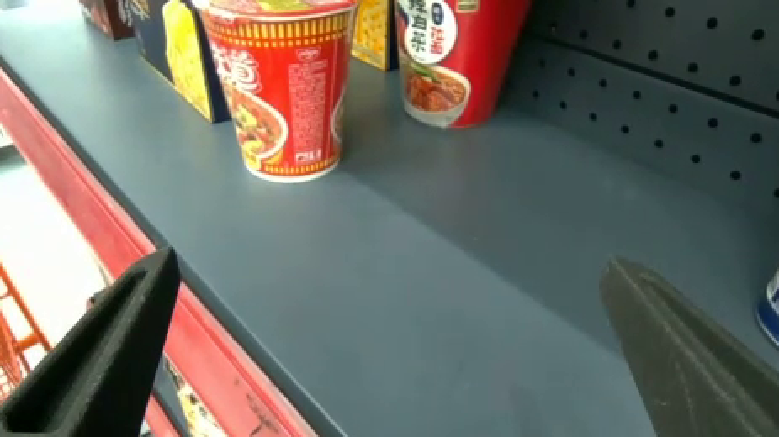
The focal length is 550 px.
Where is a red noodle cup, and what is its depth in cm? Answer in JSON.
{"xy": [460, 17], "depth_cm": 36.3}
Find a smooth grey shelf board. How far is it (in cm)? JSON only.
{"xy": [396, 278], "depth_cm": 29.8}
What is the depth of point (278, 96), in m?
0.323
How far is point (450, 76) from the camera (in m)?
0.394
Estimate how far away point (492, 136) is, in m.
0.406
